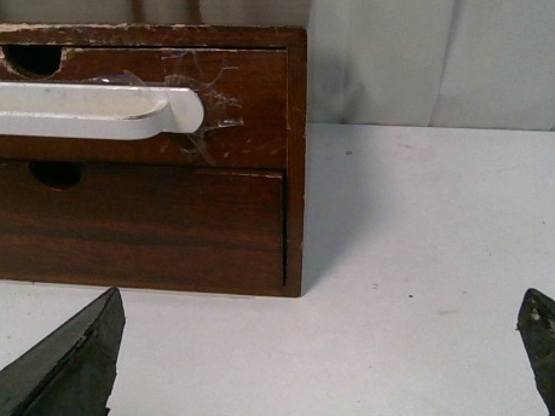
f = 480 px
Q: Pixel x=139, y=143 vs pixel x=547, y=127, which is nearer the lens?
A: pixel x=139, y=143
Q: Let me know the depth of pixel x=271, y=144.
A: roughly 313 millimetres
Q: What's the length of the vector from pixel x=139, y=143 to pixel x=547, y=127?
A: roughly 568 millimetres
Q: What's the camera-distance offset of pixel x=377, y=56 beyond pixel x=223, y=140?
A: roughly 294 millimetres
